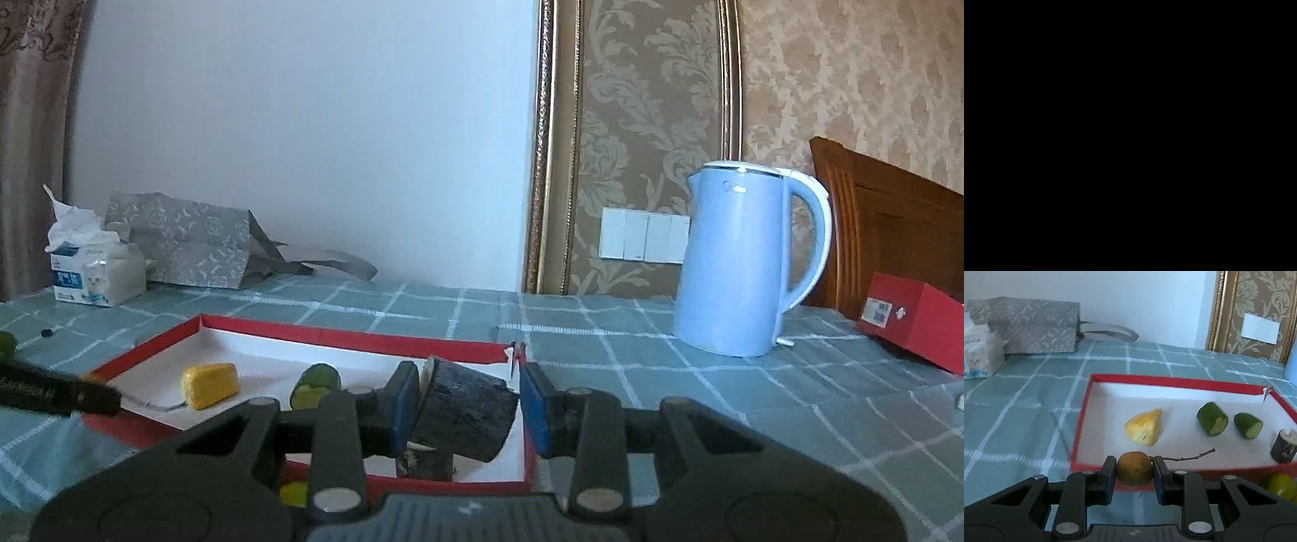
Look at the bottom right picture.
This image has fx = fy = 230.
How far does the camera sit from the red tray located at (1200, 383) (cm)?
Approx. 34.9 centimeters
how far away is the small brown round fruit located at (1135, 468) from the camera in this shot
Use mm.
Approx. 128 millimeters
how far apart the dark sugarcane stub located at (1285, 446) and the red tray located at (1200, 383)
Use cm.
Approx. 16.9 centimeters
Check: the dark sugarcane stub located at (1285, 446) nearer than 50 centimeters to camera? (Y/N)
Y
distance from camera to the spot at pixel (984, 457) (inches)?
Approx. 8.0 inches
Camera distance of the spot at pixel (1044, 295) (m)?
Approx. 0.680 meters
